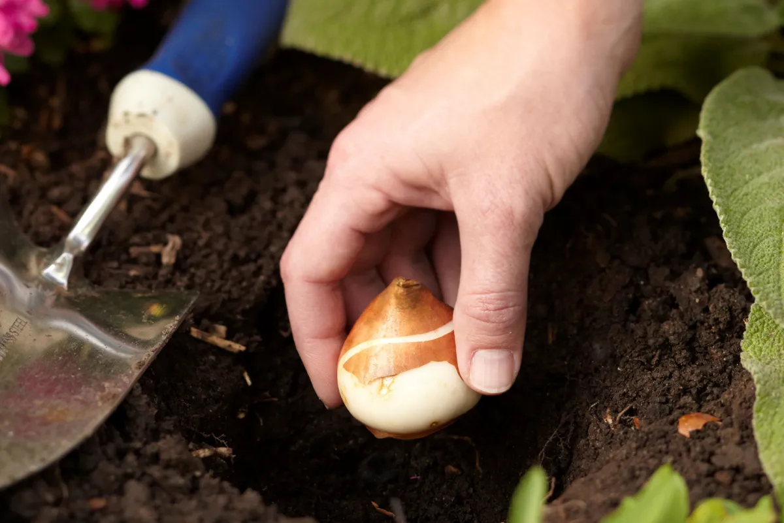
Tell me how far into the scene the metal trowel shaft sits, measured from the camera. Give it in millimeters. Reply in plain English.
Answer: That's 411 mm.
Identify the one closer to the camera: the spot at column 397, row 241 or the spot at column 47, row 412. Reply in plain English.
Answer: The nearer one is the spot at column 47, row 412.
Find the depth of the spot at column 584, row 55. Give it in millimeters. Reply in plain English.
Answer: Looks like 372 mm.
How far apart, point to point, are the metal trowel shaft located at column 99, row 208 and the spot at column 397, row 241? Give it in millimeters. Reply in plain English.
Answer: About 101 mm apart.
What's the range from the camera to the spot at column 408, row 347? Give it in millimeters. Reply in plain English.
Answer: 356 mm, roughly.
So how far is the spot at column 408, row 347 from the spot at column 47, row 412? Give it in millimeters. Reply in plain English.
Answer: Close to 103 mm.
